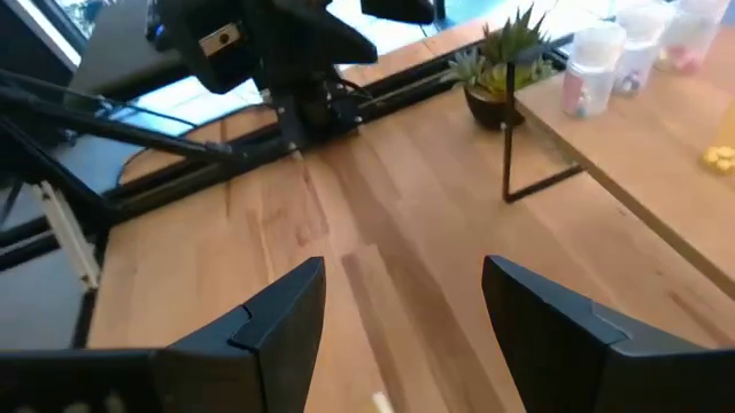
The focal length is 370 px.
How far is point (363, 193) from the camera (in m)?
0.494
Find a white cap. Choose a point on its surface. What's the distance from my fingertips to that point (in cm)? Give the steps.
Where the fingertips would meet: at (411, 270), depth ≈ 10.9 cm
White cap: at (601, 39), depth ≈ 25.6 cm
Ahead = object depth − fingertip depth = 25.6 − 10.9 = 14.7 cm
Right of the fingertips ≈ 14.5 cm
Down from the fingertips ≈ -13.4 cm
Total distance = √(ahead² + right² + down²) = √(14.7² + 14.5² + (-13.4)²) = 24.6 cm
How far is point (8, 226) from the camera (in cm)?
59.2
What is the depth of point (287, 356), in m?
0.072
